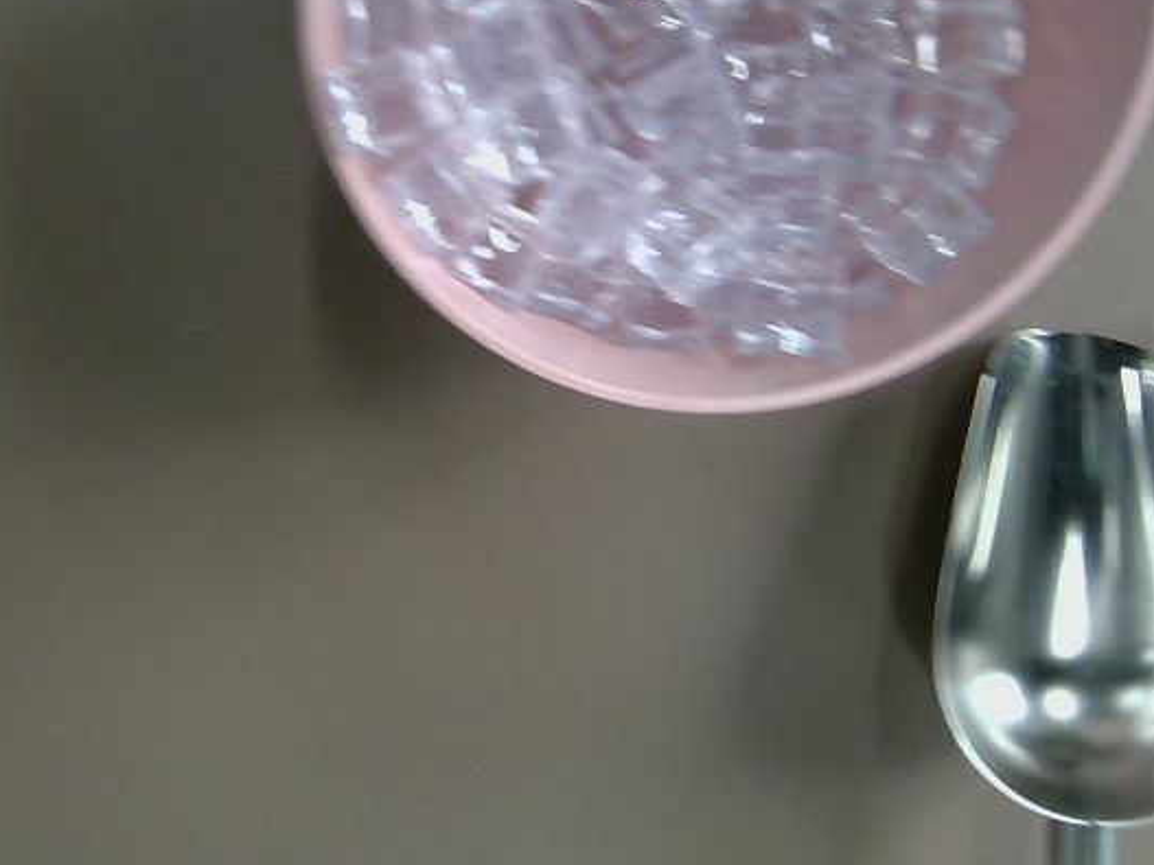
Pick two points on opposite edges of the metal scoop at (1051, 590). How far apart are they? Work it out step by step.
Physical span ≈ 14.9 cm
Edges: (1051, 333), (1051, 817)
Span in pixels = 817 − 333 = 484 px
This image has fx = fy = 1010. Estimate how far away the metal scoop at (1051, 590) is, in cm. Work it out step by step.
Distance = focal length × physical span ÷ span in pixels = 1010 × 14.9 ÷ 484 = 31.1 cm
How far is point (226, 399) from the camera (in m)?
0.35
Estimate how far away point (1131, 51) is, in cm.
25.2
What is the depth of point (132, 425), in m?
0.35
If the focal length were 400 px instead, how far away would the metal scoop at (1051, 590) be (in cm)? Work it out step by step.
Distance = focal length × physical span ÷ span in pixels = 400 × 14.9 ÷ 484 = 12.3 cm
